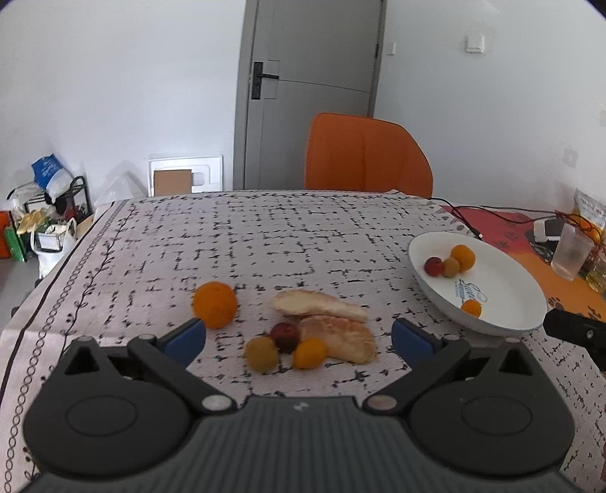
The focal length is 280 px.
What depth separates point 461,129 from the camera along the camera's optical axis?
100.1 centimetres

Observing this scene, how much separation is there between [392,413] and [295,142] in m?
1.765

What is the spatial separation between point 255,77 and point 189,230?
140.9cm

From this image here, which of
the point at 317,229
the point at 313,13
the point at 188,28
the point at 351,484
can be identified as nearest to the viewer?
the point at 351,484

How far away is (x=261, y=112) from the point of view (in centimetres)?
151.1

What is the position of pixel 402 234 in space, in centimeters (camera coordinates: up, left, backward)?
(2.9, -16.5, -43.5)

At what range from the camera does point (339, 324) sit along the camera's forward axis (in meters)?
0.235

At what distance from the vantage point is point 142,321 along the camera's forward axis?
0.229 m

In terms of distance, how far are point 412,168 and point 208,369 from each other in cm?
88.4

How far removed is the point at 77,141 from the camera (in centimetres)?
124.6

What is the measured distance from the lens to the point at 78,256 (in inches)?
11.62

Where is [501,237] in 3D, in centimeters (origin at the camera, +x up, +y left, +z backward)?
(3.5, -45.1, -51.5)

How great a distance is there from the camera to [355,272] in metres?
0.334

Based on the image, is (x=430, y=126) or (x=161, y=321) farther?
(x=430, y=126)

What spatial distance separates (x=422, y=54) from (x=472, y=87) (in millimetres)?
429

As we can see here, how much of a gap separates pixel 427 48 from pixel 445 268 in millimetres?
1379

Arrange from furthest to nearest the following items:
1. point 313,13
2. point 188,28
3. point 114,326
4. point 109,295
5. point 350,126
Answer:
point 313,13, point 188,28, point 350,126, point 109,295, point 114,326

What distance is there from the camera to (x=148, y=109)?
1.321 metres

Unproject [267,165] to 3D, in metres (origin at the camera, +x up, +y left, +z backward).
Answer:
(0.549, 0.206, -1.698)

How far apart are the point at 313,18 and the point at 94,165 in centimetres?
162.3

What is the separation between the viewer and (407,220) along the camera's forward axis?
0.495 metres

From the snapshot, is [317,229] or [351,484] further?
[317,229]

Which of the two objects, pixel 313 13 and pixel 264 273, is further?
pixel 313 13
